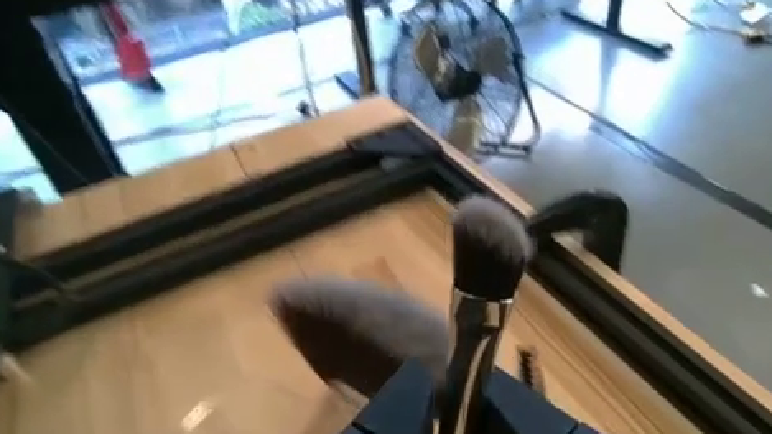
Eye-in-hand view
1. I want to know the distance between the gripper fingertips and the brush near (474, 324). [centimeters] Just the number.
2.9
